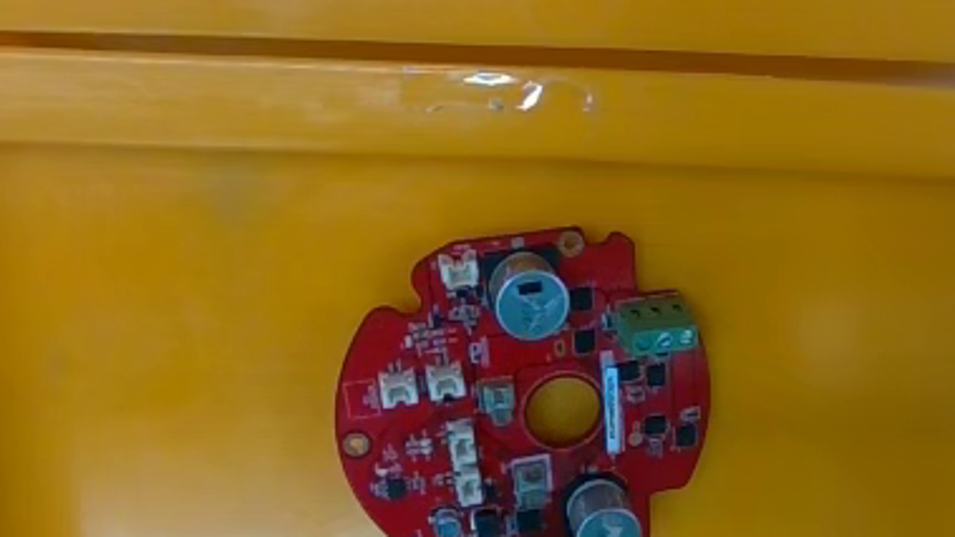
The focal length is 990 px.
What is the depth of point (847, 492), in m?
0.265
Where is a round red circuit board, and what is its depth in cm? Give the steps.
Location: (434, 424)
Edges: (342, 451), (703, 359)
Size in pixels = sqrt((703 - 342)**2 + (451 - 359)**2) = 373 px
Physical size ~ 9.0 cm
Depth = focal length * physical size / size in pixels = 990 * 9.0 / 373 = 23.9 cm
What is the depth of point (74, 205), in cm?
22.7
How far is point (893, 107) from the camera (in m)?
0.162
